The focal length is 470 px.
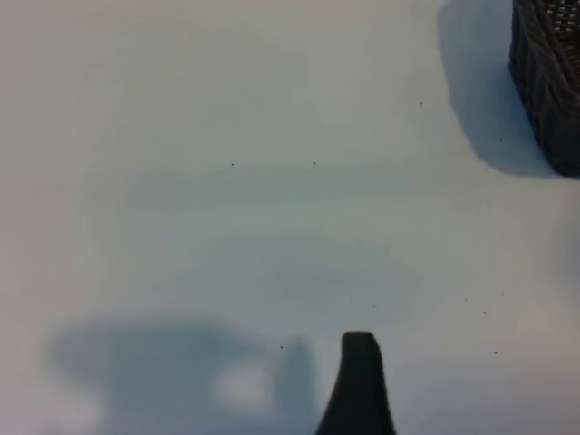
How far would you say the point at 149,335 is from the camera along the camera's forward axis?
0.972 ft

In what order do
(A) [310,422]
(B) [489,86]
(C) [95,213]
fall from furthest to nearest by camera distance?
(B) [489,86], (C) [95,213], (A) [310,422]

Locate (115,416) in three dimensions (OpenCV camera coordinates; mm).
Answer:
(-104, 122, 273)

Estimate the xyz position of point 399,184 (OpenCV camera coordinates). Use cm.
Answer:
(7.8, -1.6, 35.5)

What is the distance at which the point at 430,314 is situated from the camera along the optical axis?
30.4 cm

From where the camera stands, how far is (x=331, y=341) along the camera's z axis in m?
0.295

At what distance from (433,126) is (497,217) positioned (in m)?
0.092

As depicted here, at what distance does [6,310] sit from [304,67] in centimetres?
29.3

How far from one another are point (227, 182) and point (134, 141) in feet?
0.280

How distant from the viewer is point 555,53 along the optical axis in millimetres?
348

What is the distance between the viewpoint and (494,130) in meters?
0.385

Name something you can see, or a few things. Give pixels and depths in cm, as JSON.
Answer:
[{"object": "basket", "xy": [548, 82], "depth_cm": 34.8}]

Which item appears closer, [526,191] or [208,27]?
[526,191]

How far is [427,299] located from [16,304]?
0.267m

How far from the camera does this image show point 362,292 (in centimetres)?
31.1

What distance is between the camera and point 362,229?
0.335 m

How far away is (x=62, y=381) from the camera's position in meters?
0.282

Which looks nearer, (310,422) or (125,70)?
(310,422)
